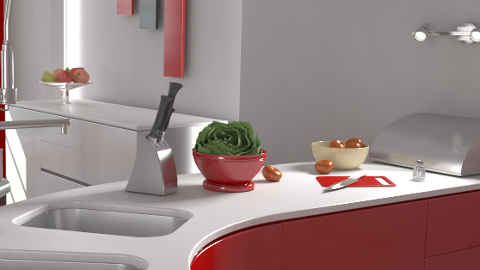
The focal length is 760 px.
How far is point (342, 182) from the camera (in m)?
2.421
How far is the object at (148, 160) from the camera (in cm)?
226.2
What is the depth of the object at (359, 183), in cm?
247.0
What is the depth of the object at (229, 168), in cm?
234.4
